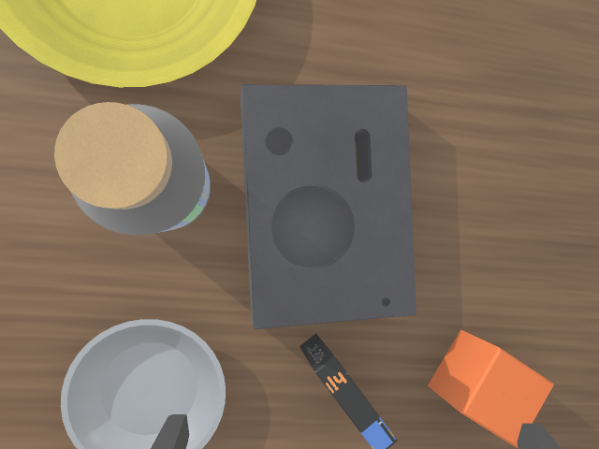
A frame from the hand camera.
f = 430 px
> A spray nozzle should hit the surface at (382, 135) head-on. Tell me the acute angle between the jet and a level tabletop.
90°
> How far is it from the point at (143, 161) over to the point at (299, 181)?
4.3 inches
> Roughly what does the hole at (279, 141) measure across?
0.6 inches
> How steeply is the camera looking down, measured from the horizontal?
80°
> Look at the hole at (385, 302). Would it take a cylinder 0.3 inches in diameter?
no
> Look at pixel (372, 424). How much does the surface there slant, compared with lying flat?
0°
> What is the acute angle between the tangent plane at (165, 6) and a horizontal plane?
0°
